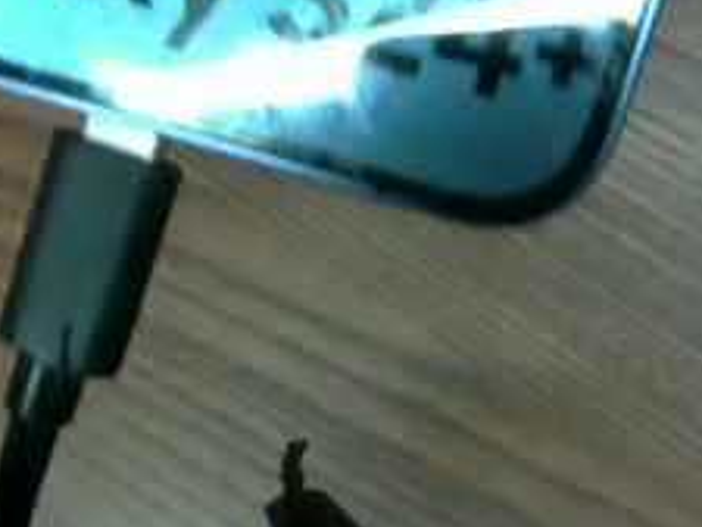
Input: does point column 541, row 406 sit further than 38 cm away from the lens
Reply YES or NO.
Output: NO
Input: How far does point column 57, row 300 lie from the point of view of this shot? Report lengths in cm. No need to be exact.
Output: 9 cm
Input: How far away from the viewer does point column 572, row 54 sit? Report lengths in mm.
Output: 80 mm
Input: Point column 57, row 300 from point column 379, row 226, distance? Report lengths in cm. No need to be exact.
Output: 19 cm
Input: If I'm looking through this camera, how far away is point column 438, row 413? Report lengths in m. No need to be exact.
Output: 0.27 m
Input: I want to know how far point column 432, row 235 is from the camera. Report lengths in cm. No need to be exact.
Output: 27 cm
